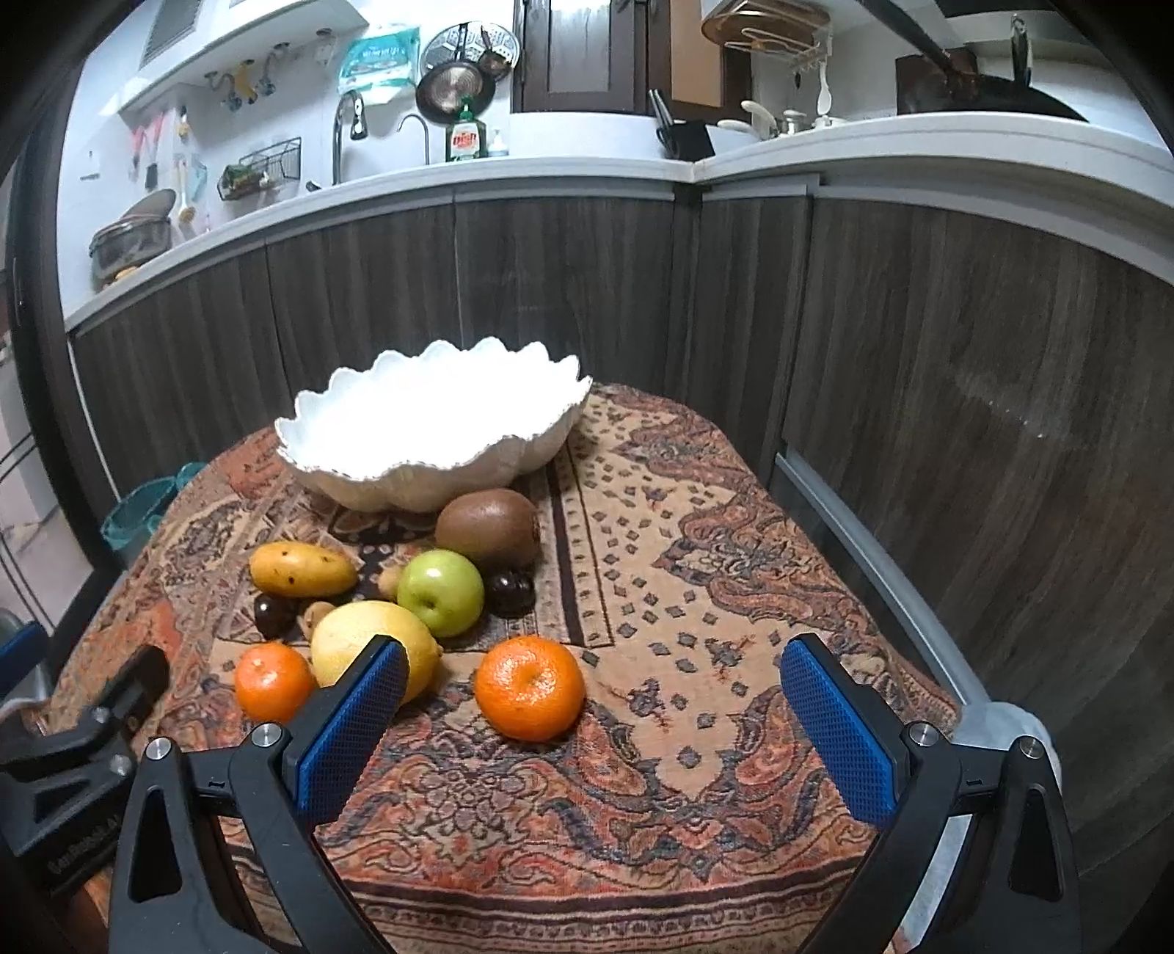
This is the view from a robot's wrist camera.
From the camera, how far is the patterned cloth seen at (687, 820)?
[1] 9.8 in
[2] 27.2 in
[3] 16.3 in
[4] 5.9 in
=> [4]
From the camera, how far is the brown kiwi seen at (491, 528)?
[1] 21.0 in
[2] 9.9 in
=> [2]
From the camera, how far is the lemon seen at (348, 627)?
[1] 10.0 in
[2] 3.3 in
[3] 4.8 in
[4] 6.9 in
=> [4]
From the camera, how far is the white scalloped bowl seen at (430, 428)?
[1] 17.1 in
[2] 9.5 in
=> [1]
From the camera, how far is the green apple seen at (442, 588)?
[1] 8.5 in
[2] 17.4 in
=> [1]
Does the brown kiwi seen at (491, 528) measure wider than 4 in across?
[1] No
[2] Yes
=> [1]
